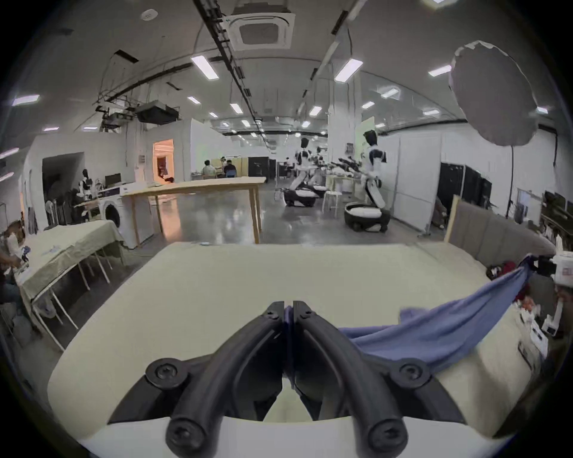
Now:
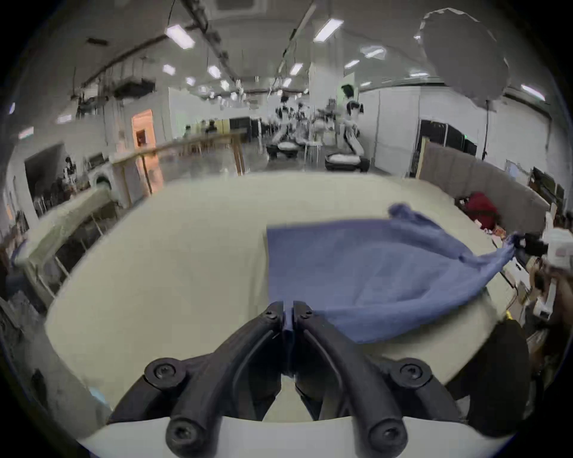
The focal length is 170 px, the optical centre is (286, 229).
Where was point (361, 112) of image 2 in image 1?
[383, 161]
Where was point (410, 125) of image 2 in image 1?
[431, 172]
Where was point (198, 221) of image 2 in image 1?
[204, 333]
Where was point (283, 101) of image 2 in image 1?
[303, 147]
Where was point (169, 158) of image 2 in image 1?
[185, 194]
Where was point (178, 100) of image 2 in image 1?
[200, 134]
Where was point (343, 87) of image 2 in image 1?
[365, 133]
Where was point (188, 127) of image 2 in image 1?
[207, 162]
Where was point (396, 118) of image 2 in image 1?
[417, 165]
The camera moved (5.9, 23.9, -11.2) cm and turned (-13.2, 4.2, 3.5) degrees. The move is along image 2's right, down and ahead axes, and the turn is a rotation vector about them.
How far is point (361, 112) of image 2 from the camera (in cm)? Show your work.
In image 1: (383, 161)
Lens distortion: too large to triangulate
Depth ≈ 200.1 cm
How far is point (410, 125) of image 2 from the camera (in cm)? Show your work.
In image 1: (431, 172)
Lens distortion: too large to triangulate
Depth ≈ 194.4 cm
